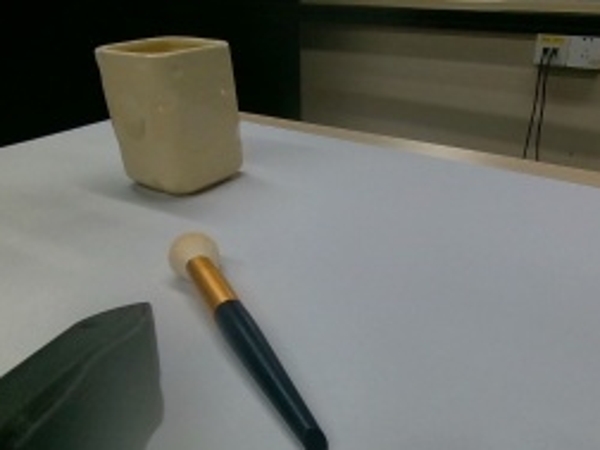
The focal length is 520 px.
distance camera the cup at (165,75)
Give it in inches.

14.5

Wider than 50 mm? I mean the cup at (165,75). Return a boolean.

true

